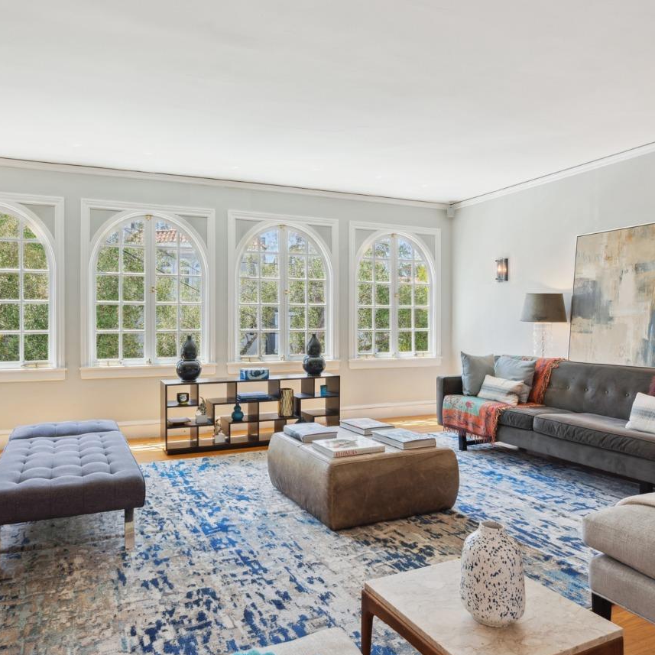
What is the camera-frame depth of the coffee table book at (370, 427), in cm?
366.2
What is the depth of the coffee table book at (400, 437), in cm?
318.2
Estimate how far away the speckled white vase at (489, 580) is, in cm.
131.5
